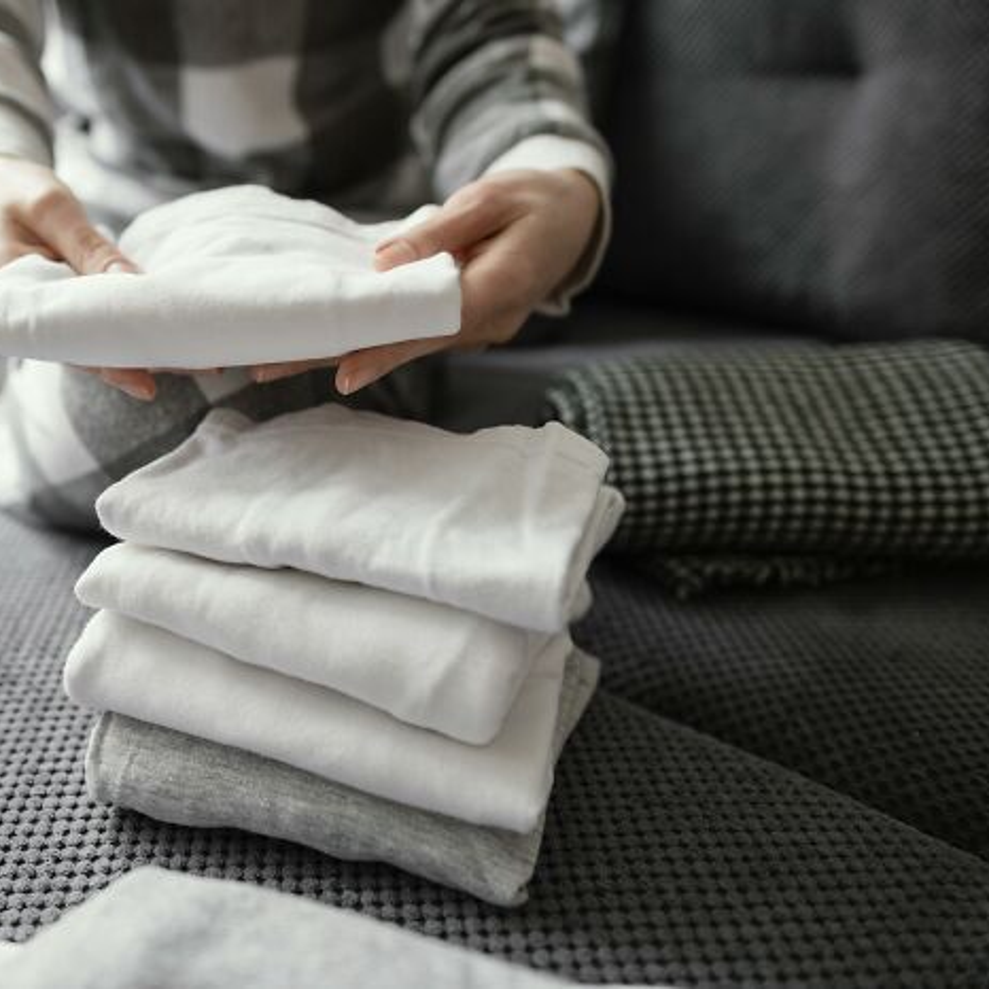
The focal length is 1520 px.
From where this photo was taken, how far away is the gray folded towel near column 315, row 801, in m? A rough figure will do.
0.65
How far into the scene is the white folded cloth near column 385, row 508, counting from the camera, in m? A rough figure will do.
0.65
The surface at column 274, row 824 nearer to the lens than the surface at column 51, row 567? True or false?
True
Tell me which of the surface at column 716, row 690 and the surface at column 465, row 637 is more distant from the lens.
surface at column 716, row 690
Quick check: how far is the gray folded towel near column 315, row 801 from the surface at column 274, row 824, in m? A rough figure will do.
0.02
